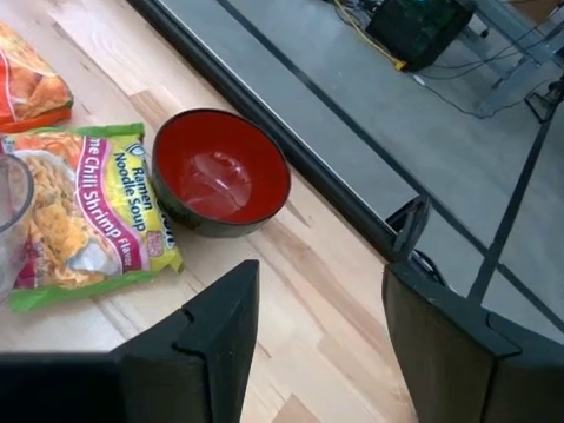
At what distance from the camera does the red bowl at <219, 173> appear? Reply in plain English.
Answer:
The red bowl at <219, 173> sits about 0.338 m away.
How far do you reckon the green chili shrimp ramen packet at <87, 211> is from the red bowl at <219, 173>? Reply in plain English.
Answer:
~0.110 m
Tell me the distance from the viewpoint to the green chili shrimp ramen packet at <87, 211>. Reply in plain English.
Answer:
Roughly 0.275 m.
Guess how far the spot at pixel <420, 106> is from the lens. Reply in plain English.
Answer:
Approximately 2.501 m.
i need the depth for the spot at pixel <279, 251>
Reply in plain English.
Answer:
The spot at pixel <279, 251> sits about 0.373 m away.
